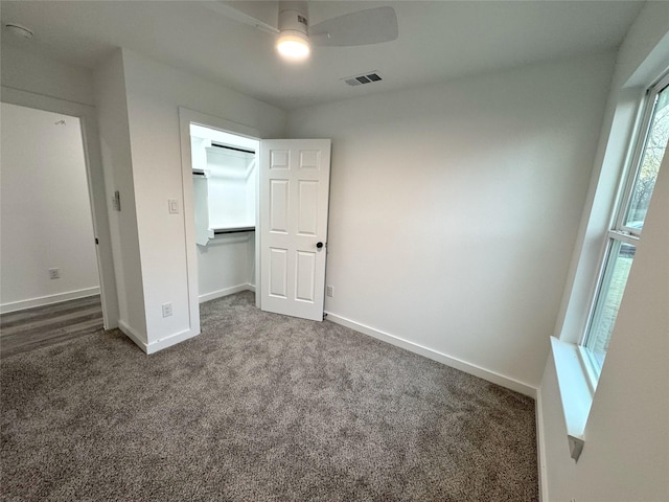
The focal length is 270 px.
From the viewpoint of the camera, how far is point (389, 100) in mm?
2385

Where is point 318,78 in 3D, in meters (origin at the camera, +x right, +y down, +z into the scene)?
(-0.13, -1.42, 2.20)

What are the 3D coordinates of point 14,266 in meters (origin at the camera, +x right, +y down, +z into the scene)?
(-3.50, 0.17, 2.91)

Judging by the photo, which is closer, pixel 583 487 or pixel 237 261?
pixel 583 487

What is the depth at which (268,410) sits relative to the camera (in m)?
1.76

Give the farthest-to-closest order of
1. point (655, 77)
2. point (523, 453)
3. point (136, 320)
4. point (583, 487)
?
point (136, 320) → point (523, 453) → point (655, 77) → point (583, 487)

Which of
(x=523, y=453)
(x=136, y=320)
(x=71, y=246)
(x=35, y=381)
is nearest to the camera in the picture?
(x=523, y=453)

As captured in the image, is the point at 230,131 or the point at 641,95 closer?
the point at 641,95

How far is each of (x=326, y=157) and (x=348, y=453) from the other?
2.45m

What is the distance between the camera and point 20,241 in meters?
2.92

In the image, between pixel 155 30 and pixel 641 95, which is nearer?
pixel 641 95

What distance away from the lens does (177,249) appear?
7.79 feet

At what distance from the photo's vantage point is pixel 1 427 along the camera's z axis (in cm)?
153

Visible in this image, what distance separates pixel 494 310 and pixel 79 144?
483 centimetres

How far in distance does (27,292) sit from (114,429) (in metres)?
2.69

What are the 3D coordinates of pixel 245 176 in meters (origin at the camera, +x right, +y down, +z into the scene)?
(-1.26, -1.05, 3.76)

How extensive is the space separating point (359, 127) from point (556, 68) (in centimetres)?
148

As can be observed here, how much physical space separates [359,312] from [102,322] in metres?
2.69

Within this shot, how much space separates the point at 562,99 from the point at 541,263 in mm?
1064

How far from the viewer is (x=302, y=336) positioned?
2727 millimetres

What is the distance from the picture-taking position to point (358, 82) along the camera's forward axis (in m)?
2.21

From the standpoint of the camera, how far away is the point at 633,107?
1380 mm

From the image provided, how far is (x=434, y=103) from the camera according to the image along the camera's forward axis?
2176mm
